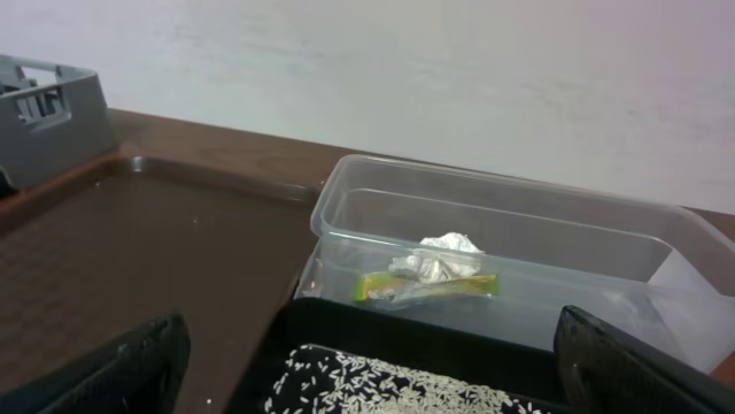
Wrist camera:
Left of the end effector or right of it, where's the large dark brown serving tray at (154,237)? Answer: Left
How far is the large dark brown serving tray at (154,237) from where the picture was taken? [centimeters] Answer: Approx. 37.0 centimeters
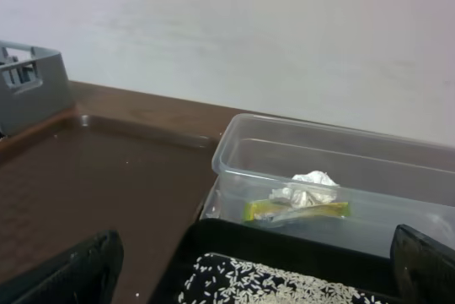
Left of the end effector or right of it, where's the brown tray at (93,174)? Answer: Left
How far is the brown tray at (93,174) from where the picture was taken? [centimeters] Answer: Approx. 37.0 centimeters
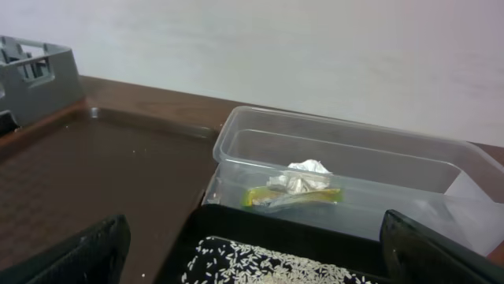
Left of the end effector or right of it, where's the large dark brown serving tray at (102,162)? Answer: Left
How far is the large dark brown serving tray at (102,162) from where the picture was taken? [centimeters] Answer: Approx. 37.0 centimeters
